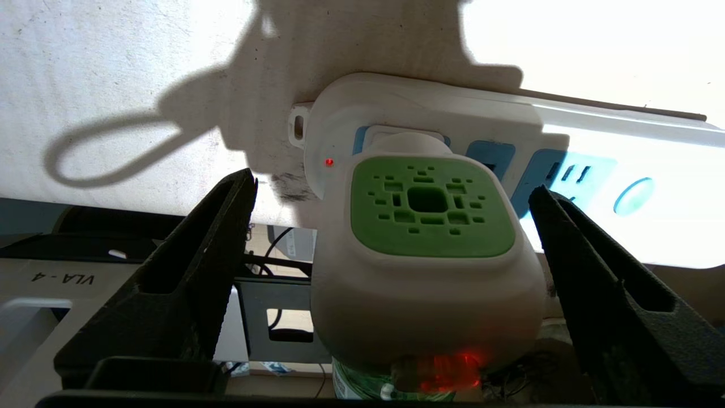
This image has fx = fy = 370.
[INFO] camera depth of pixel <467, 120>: 149 mm
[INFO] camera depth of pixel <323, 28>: 148 mm
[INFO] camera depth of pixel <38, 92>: 164 mm
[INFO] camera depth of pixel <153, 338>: 65 mm
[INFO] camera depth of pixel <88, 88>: 162 mm
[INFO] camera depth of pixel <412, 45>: 153 mm
